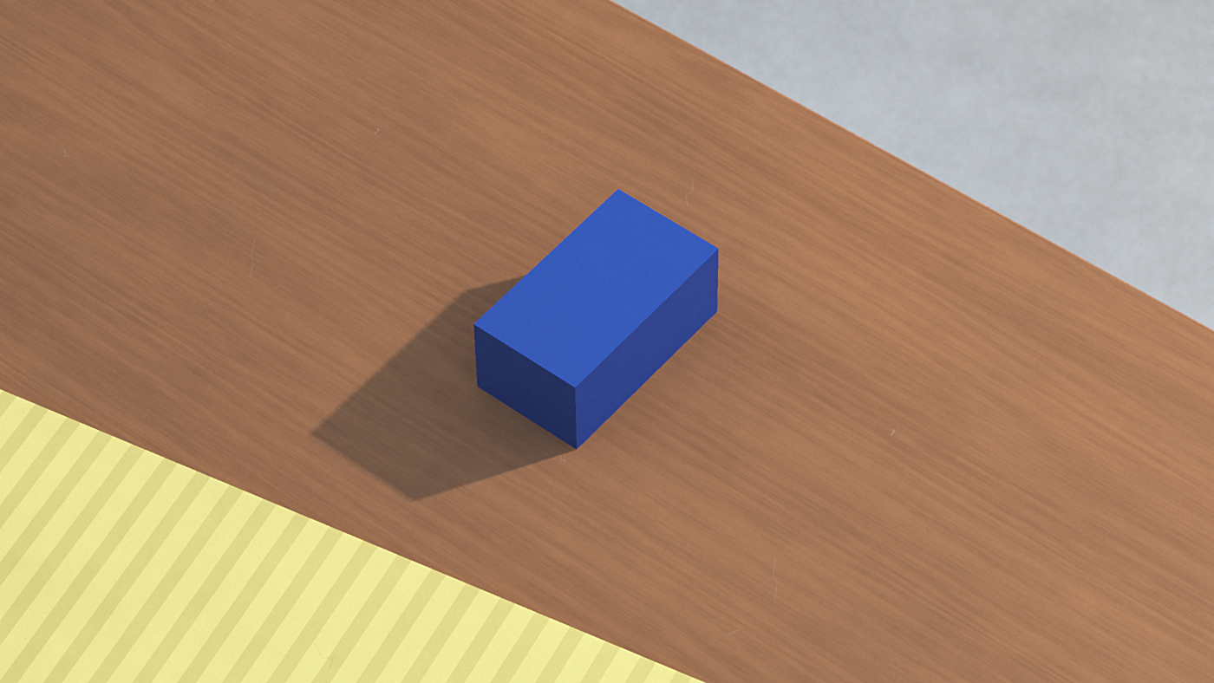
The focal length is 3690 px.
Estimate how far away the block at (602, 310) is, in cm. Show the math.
Real size ≈ 6.5 cm
Opposite edges: (506, 405), (685, 229)
Size in the image = sqrt((685 - 506)^2 + (405 - 229)^2) = 251 px
Depth = focal length * real size / size in the image = 3690 * 6.5 / 251 = 95.6 cm
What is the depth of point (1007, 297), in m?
0.968
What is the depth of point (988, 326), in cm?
96.1
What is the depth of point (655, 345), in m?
0.944
